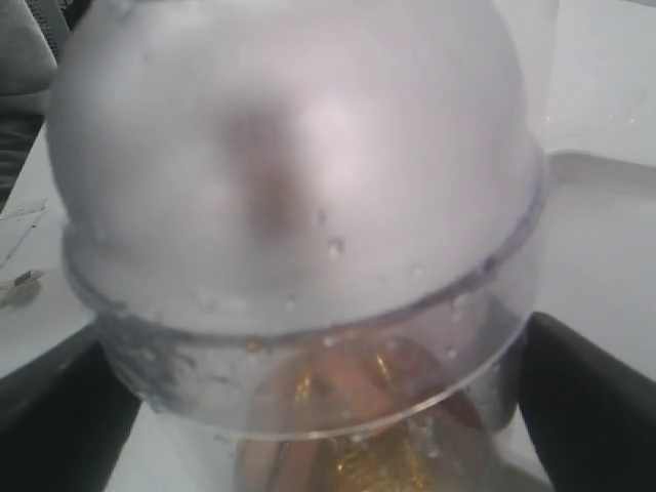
<question>Depth estimate for pixel column 641, row 163, please. Measure in inches. Return JSON.</question>
<answer>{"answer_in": 13.4}</answer>
<question>Estimate how far from the lens pixel column 622, row 49 is. Measure in inches. Return JSON.</question>
<answer>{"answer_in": 19.6}</answer>
<question>Depth of pixel column 632, row 401 from the viewer? Measure in inches. Return JSON.</question>
<answer>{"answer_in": 3.2}</answer>
<question>Range to pixel column 642, row 396? Measure in inches. Return JSON.</question>
<answer>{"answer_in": 3.2}</answer>
